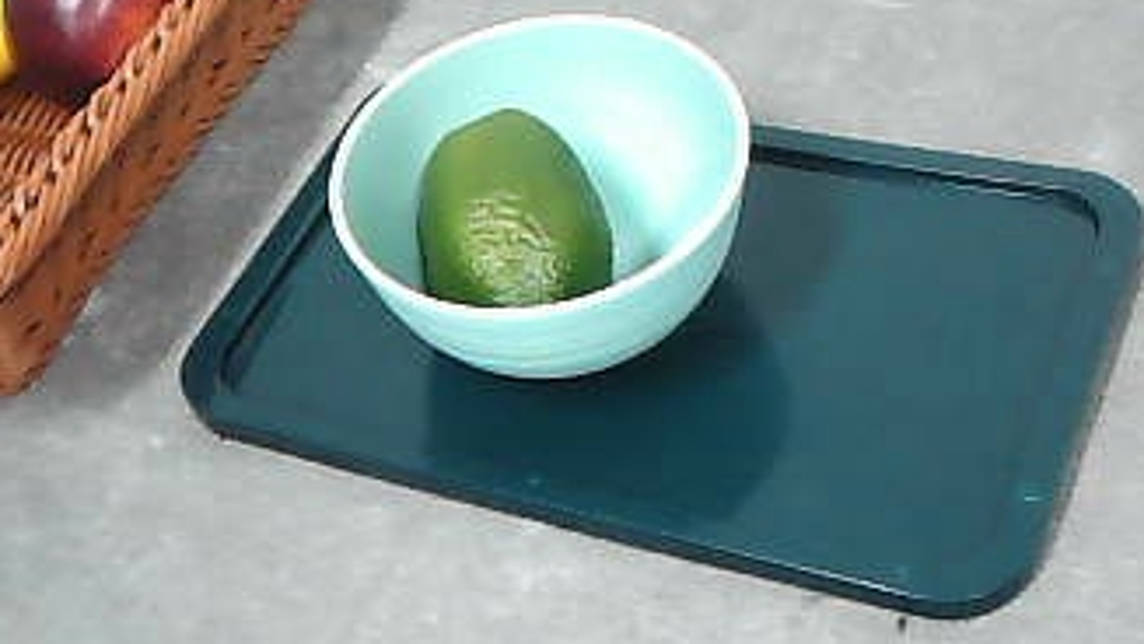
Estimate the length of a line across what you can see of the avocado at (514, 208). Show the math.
Actual span ≈ 5.3 cm
Edges: (421, 208), (603, 208)
Span in pixels = 603 - 421 = 182 px
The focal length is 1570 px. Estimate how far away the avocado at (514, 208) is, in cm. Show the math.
Depth = focal length × actual span / span in pixels = 1570 × 5.3 / 182 = 45.7 cm
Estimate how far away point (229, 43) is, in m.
0.55
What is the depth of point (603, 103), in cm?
48.0
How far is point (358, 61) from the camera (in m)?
0.58
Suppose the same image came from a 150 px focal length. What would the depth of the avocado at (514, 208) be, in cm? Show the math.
Depth = focal length × actual span / span in pixels = 150 × 5.3 / 182 = 4.4 cm
